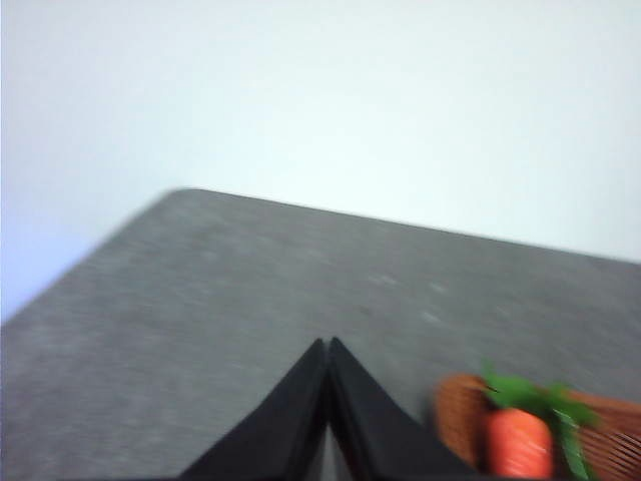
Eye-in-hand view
Which one is closer up, the spot at 97,361 or the spot at 360,198?
=> The spot at 97,361.
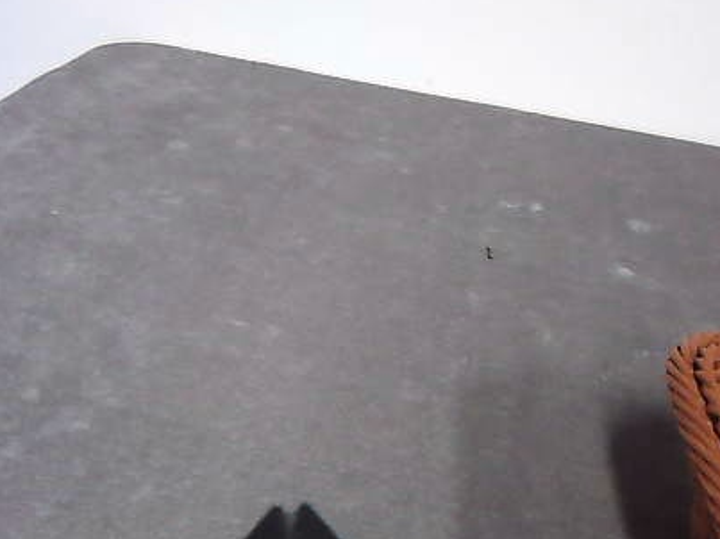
Which one is closer up, the spot at 213,291 or the spot at 308,422?
=> The spot at 308,422.
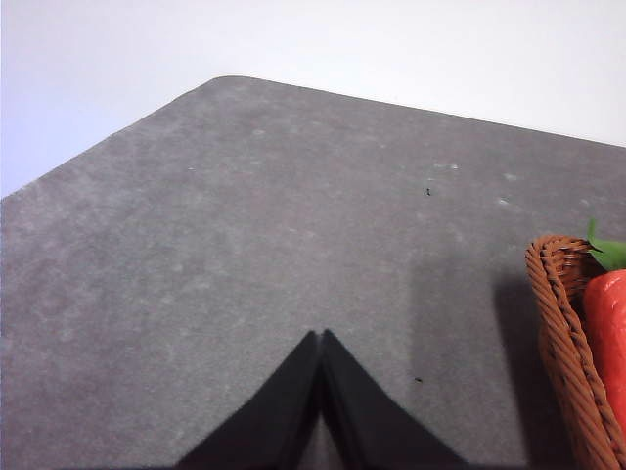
Which one is closer up, the spot at 471,111 or the spot at 30,362?
=> The spot at 30,362.
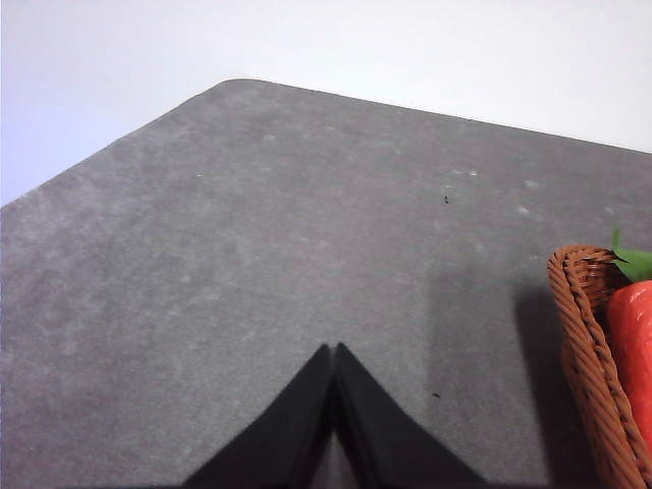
Which one is closer up, the spot at 432,374 or the spot at 325,440?
=> The spot at 325,440.
